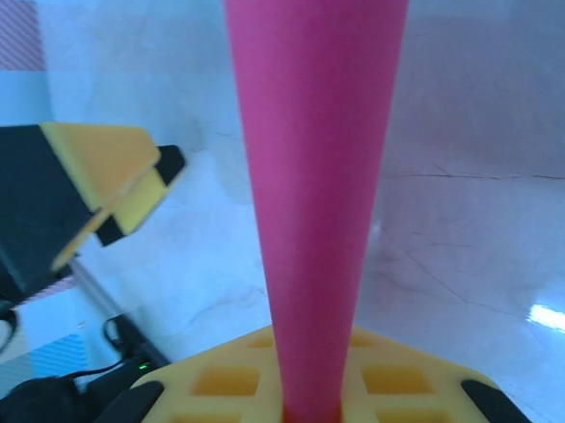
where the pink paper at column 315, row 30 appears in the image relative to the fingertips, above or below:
above
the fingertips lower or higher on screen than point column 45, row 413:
higher
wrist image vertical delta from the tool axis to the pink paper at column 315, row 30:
7 centimeters up
